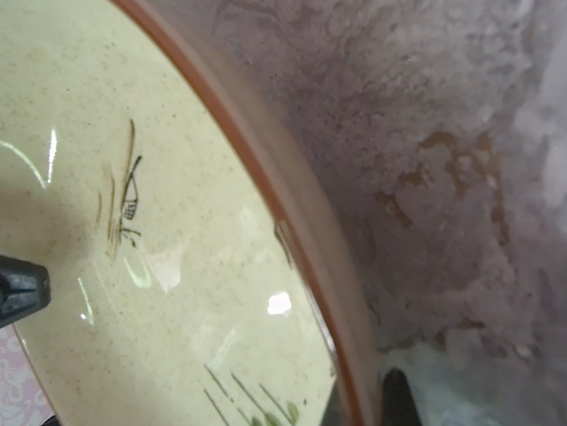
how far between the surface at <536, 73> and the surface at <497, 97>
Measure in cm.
0.8 centimetres.

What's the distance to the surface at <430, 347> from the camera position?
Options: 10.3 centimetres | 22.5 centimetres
10.3 centimetres

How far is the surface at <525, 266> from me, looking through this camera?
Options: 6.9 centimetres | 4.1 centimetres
6.9 centimetres

